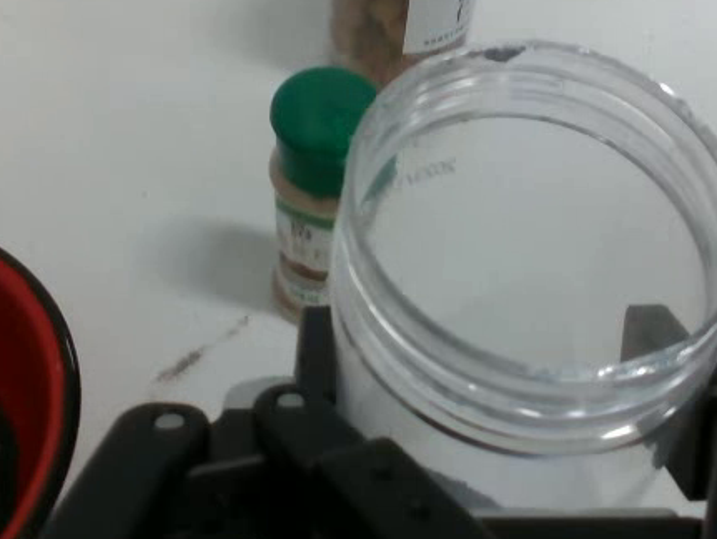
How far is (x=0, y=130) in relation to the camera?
426mm

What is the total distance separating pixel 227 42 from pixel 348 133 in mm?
189

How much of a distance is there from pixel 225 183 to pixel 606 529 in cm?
31.4

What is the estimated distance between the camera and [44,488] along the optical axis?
0.885 ft

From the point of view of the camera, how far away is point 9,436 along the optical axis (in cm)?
32.9

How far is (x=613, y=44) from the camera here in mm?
477

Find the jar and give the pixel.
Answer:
[538, 275]

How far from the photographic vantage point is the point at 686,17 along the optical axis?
0.49m

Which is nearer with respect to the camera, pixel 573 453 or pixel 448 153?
pixel 573 453

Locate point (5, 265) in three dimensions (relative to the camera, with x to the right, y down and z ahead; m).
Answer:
(-0.110, -0.001, 0.312)

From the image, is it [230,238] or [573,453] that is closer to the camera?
[573,453]

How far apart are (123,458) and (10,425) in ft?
0.72

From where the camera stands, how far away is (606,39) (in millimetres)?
478

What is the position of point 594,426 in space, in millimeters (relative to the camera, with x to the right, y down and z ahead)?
(34, 23, 147)

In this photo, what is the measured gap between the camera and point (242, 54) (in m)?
0.46

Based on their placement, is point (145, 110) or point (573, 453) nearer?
point (573, 453)

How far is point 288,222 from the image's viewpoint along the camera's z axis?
1.084 ft
